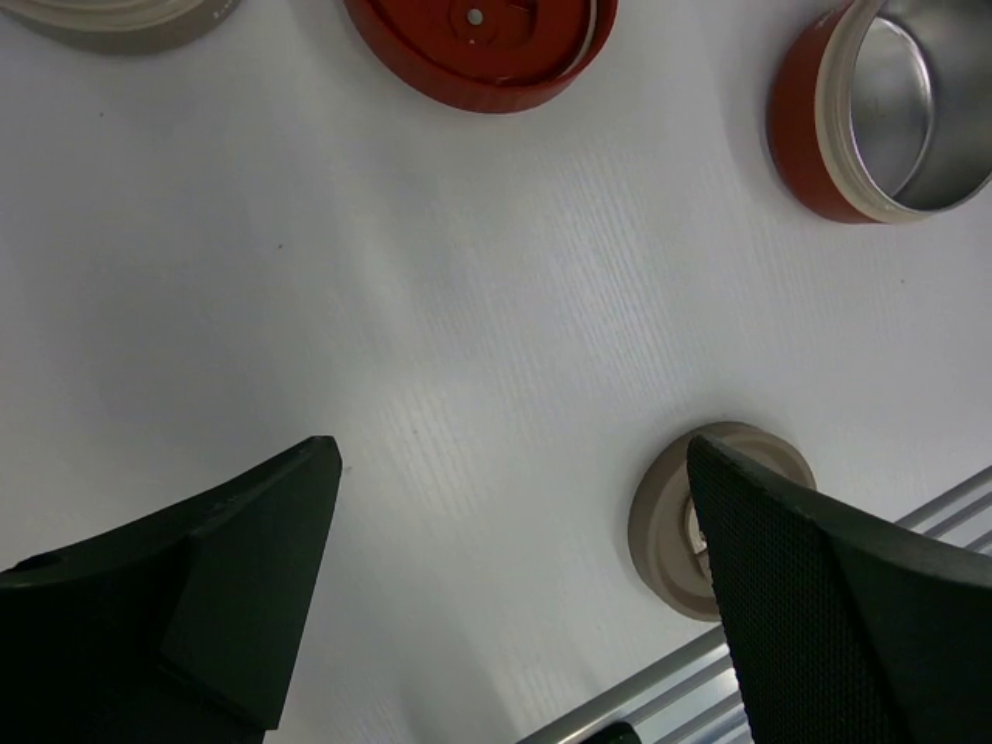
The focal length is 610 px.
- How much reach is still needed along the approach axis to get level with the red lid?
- 17.5 centimeters
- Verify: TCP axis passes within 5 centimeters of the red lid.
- yes
